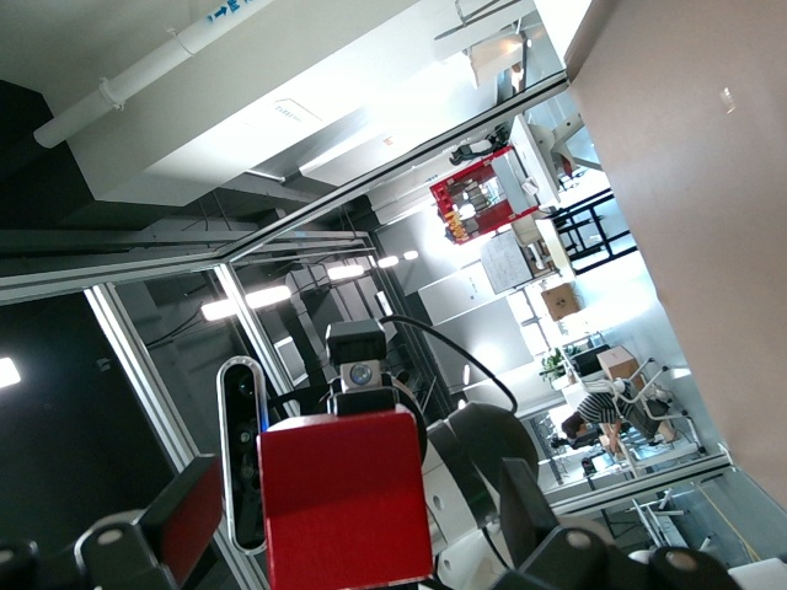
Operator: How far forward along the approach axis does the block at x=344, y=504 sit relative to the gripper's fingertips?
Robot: 1 cm
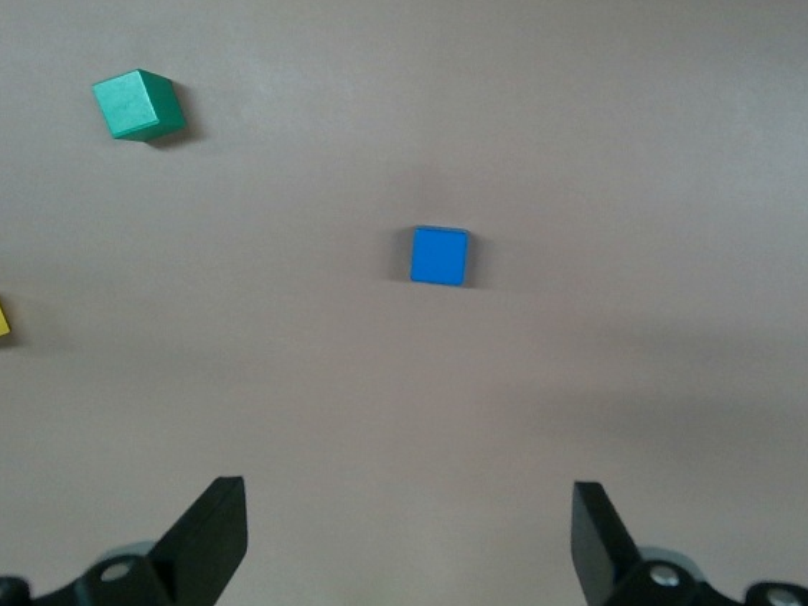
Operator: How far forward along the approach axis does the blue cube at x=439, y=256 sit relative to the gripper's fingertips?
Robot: 36 cm
